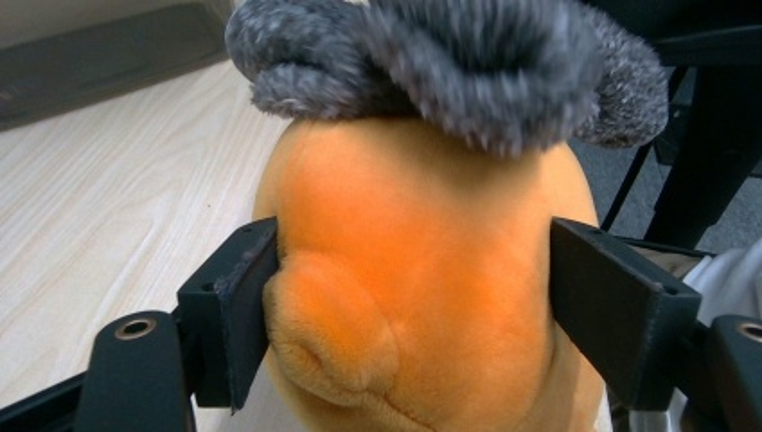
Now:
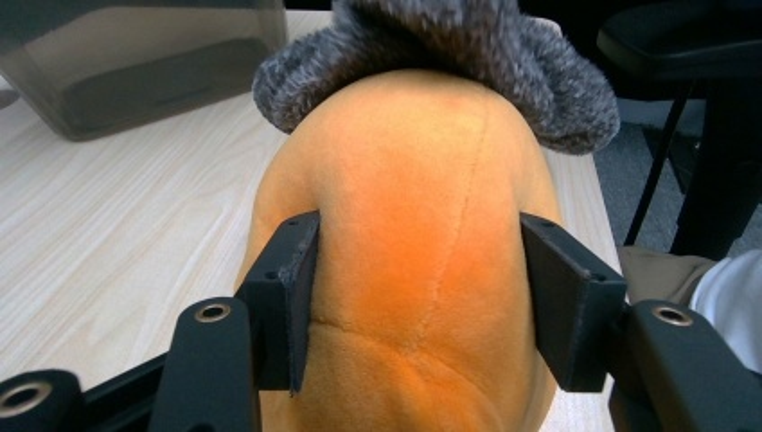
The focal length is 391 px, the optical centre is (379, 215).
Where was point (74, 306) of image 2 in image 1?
out of view
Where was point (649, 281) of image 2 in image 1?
hidden
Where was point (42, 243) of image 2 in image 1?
out of view
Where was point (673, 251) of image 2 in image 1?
[647, 239]
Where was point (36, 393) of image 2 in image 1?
on the gripper
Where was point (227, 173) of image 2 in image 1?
[161, 176]
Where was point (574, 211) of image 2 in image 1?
hidden
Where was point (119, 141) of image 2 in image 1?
[35, 133]
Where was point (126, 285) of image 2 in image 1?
[35, 321]
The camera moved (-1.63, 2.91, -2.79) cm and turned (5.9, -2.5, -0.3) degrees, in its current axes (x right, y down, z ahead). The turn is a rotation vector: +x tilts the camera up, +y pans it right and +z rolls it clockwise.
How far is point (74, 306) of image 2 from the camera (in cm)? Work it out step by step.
In image 1: out of view, so can't triangulate
Estimated depth ≈ 19.9 cm
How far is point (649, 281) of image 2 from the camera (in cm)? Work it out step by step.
In image 1: hidden, so can't triangulate
Estimated depth ≈ 31.5 cm
